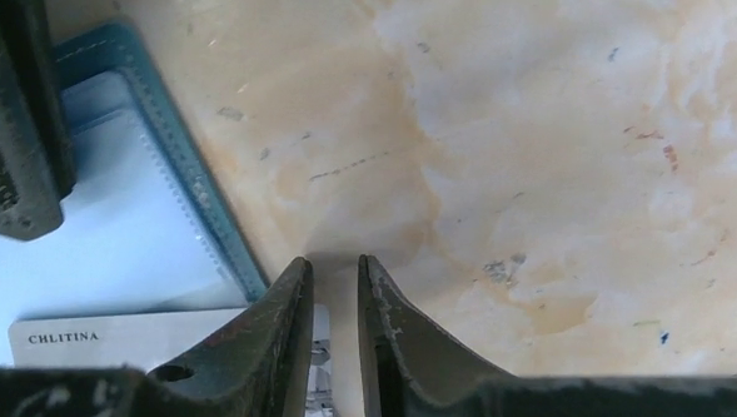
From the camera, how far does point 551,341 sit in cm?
17.2

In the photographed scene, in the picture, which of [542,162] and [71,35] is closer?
[71,35]

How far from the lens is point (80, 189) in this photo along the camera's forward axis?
0.132 meters

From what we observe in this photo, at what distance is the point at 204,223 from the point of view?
0.139m

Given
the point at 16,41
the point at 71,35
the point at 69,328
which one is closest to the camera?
the point at 16,41

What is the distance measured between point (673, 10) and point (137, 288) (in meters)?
0.152

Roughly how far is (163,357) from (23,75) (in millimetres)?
82

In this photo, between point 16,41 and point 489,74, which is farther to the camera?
point 489,74

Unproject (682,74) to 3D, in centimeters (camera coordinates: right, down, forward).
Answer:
(8.0, -3.4, 13.8)

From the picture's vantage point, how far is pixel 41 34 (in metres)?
0.100

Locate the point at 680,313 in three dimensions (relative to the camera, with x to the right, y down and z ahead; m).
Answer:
(0.097, 0.033, 0.172)

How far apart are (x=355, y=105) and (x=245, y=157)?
31 millimetres

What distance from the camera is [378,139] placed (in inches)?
5.44

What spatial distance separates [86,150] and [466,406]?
0.121 metres

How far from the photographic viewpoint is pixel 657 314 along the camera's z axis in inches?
6.73

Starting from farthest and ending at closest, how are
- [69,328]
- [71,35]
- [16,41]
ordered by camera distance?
[69,328]
[71,35]
[16,41]

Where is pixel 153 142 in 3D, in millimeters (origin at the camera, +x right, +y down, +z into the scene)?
(-53, -16, 130)

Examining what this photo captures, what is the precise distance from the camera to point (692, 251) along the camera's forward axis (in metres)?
0.162

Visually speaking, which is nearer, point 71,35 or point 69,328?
point 71,35

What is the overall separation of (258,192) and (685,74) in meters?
0.113

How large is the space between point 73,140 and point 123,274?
0.037 metres

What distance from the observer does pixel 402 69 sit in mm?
131

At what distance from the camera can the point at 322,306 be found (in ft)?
0.518
